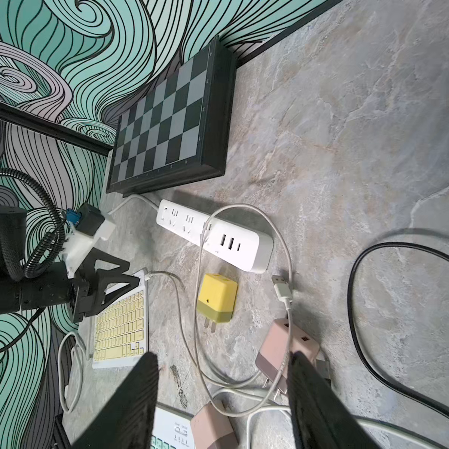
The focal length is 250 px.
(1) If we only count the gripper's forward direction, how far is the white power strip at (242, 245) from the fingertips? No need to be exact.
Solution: About 7 in.
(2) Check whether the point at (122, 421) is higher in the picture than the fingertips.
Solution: No.
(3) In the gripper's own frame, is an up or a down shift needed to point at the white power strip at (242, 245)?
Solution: Move the gripper down.
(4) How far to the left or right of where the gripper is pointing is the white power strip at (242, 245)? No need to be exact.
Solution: About 1 in to the right.
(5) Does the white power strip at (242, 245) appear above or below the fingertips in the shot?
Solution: In the shot, the white power strip at (242, 245) is above the fingertips.
